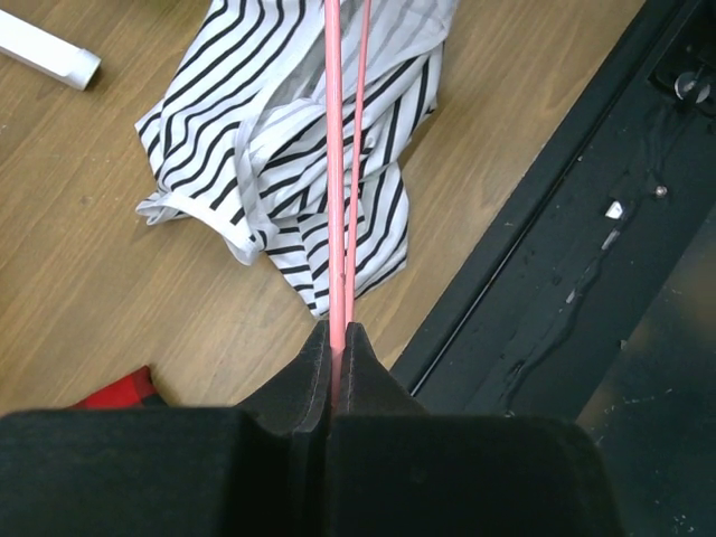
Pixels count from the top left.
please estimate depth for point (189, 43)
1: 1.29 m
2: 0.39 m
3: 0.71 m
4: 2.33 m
2
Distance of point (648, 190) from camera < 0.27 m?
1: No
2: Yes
1
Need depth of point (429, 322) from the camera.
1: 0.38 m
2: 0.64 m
1
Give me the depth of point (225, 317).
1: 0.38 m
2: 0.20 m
1
